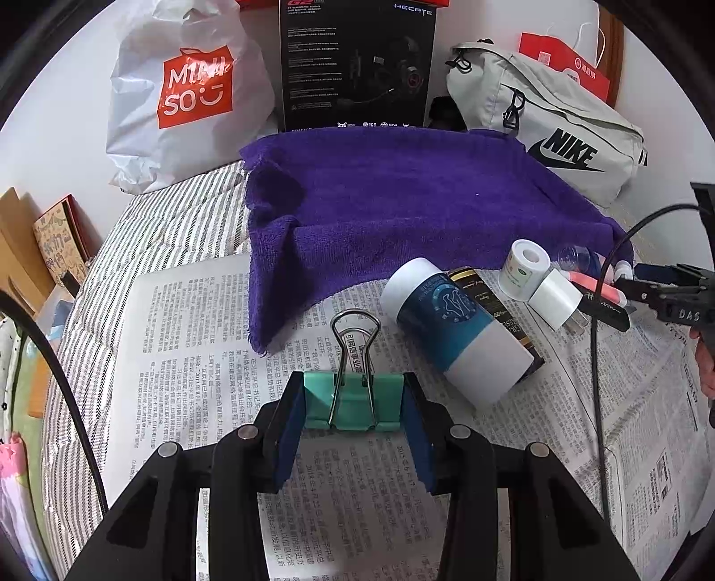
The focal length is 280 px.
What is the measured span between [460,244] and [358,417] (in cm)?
11.8

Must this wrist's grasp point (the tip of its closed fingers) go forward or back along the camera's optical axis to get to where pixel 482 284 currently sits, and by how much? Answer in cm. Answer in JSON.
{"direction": "forward", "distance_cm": 2.7}

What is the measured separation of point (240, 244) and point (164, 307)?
75mm

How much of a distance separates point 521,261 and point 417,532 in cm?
15.4

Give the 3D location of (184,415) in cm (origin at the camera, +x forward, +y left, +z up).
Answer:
(11.1, 8.4, -5.3)

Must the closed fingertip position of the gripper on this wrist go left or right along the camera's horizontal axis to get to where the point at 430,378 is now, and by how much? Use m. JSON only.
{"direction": "right", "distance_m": 0.038}

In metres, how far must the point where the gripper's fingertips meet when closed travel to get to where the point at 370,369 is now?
0.010

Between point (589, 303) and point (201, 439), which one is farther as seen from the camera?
point (589, 303)

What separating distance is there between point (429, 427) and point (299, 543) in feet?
0.241

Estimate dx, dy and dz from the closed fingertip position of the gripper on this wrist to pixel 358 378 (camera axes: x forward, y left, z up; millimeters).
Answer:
(-21, -2, 7)

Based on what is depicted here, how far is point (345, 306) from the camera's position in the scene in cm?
15.6

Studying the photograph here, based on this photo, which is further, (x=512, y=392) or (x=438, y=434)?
(x=512, y=392)

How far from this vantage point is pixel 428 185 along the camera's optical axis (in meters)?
0.242

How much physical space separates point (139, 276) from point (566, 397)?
1.000 feet

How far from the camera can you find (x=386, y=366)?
0.438ft

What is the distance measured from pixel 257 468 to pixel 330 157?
0.295 m

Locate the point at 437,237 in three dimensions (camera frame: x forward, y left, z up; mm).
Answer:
(152, -49, 42)

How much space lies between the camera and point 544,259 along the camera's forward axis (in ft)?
0.469

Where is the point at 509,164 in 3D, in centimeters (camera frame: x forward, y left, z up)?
(29.2, -21.3, 19.9)

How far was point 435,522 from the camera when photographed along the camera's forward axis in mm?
84

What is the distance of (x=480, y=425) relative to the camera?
112 millimetres

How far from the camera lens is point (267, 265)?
117 mm

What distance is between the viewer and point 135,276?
172mm

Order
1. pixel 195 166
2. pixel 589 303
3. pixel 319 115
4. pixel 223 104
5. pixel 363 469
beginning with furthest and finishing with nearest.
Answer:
pixel 319 115 → pixel 195 166 → pixel 223 104 → pixel 589 303 → pixel 363 469

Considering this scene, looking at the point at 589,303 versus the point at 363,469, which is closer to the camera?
the point at 363,469

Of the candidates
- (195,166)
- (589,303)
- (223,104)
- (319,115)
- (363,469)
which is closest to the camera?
(363,469)

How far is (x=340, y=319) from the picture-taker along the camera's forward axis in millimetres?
150
